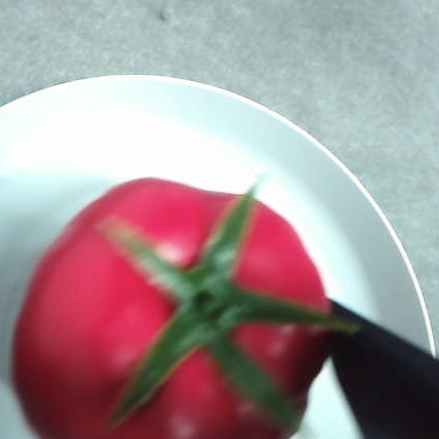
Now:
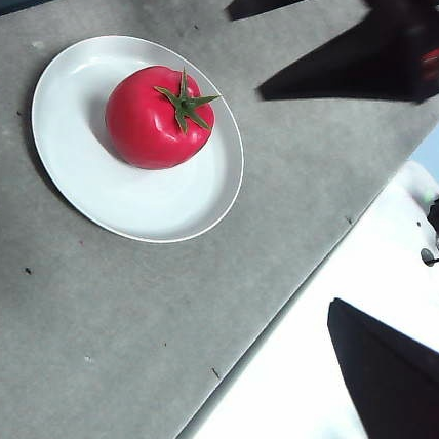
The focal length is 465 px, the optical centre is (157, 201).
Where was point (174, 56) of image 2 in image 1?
[165, 84]
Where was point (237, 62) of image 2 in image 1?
[293, 20]
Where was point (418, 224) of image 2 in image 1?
out of view
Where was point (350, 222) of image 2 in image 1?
out of view
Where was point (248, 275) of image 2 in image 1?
out of view
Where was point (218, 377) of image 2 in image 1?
out of view
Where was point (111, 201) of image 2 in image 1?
out of view
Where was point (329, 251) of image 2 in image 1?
out of view
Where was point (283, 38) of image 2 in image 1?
out of view
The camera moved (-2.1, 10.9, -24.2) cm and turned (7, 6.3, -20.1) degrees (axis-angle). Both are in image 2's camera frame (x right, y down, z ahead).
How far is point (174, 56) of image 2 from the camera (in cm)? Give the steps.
In image 1: (165, 84)
Lens distortion: small
Without the rotation = (165, 84) rotated by (-7, -6.3, 20.1) degrees = (144, 143)
Shift in y = 143 - 56 = 87 px
Pixels from centre = 143 - 201 = -58 px
Depth = (focal length * move down - pixels from centre * move ahead) / shift = (465 * 10.9 - (-58) * (-24.2)) / 87 = (5068.5 - 1403.6) / 87 = 3664.9 / 87 = 42.1 cm
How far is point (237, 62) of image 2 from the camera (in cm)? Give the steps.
In image 1: (293, 20)
Lens distortion: small
Without the rotation = (293, 20) rotated by (-7, -6.3, 20.1) degrees = (277, 131)
Shift in y = 131 - 62 = 69 px
Pixels from centre = 131 - 201 = -70 px
Depth = (focal length * move down - pixels from centre * move ahead) / shift = (465 * 10.9 - (-70) * (-24.2)) / 69 = (5068.5 - 1694) / 69 = 3374.5 / 69 = 48.9 cm
